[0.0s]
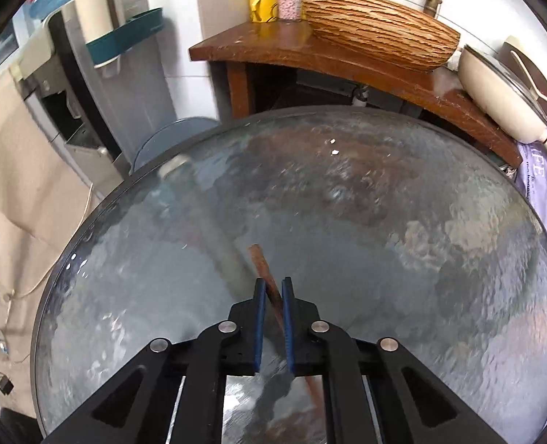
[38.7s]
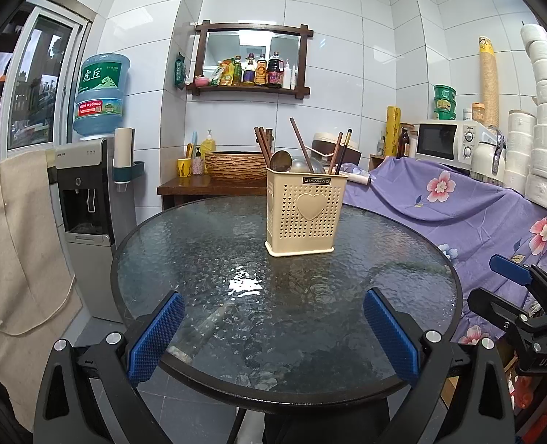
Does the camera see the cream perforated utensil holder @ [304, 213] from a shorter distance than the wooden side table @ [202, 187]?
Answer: Yes
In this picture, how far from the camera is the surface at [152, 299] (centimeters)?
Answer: 26.7 cm
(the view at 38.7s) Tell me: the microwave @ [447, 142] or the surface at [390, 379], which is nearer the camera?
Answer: The surface at [390, 379]
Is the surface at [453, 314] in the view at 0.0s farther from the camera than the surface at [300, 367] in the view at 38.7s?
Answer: No
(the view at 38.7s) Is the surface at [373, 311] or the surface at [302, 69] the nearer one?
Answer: The surface at [373, 311]
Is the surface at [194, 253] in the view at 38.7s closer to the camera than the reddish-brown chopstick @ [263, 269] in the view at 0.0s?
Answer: No
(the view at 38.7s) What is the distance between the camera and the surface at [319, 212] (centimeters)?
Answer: 39.9 cm
